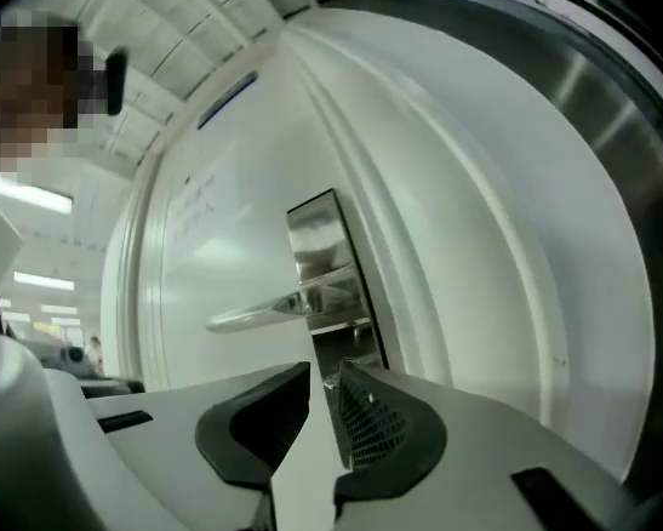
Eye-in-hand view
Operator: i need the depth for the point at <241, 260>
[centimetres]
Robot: Close to 25.7 cm.
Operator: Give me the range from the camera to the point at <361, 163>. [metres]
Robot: That's 0.172 m.
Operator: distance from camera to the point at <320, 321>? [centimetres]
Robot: It's roughly 18.2 cm from the lens.
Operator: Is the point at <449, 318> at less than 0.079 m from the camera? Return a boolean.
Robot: false
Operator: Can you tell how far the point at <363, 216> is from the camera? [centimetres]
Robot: I'd say 16.5 cm.
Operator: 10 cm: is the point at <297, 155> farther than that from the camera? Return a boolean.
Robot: true
